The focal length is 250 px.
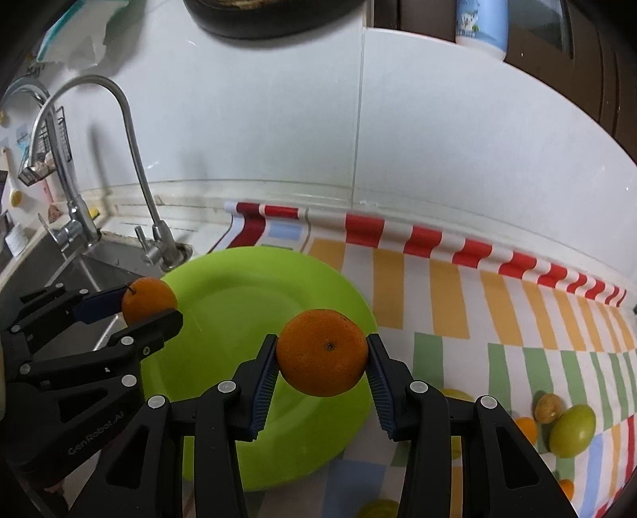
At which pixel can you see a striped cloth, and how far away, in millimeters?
(458, 311), 216 millimeters

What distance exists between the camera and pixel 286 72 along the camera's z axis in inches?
7.33

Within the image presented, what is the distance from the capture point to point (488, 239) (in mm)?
240

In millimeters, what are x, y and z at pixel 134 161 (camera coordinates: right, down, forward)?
(-198, -120, 183)

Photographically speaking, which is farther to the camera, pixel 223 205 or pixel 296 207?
pixel 223 205

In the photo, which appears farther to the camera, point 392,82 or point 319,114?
point 319,114

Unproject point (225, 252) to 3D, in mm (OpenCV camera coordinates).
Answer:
(-100, -23, 242)

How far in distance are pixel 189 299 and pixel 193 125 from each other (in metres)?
0.224

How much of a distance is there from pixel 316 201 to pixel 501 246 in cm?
23.0

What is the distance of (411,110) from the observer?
18.9 centimetres

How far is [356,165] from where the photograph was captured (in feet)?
0.807

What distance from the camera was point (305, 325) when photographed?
10.0cm

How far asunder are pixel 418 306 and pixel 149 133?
0.429m

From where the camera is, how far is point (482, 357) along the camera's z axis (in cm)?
17.7

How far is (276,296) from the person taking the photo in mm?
220

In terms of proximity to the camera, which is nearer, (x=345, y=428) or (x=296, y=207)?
(x=345, y=428)

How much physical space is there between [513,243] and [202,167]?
0.421 metres

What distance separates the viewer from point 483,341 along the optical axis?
0.621 feet
